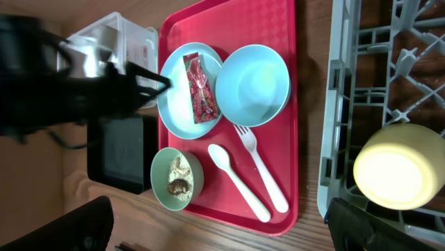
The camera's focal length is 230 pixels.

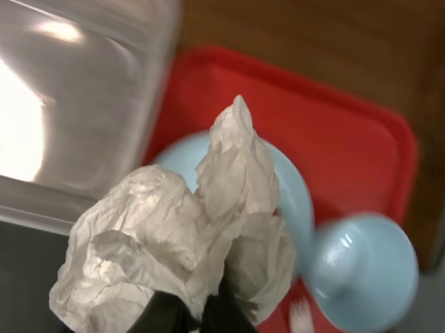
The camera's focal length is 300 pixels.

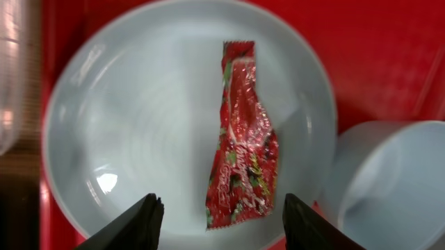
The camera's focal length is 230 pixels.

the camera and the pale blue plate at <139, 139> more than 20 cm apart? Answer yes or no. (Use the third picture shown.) no
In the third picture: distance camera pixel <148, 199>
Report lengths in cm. 8.5
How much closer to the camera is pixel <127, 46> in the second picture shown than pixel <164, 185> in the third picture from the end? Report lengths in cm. 17.6
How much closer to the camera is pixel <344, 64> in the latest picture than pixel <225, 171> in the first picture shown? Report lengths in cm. 22.7
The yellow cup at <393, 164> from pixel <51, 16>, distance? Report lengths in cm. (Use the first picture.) 104.2
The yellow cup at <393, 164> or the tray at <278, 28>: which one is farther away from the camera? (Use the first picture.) tray
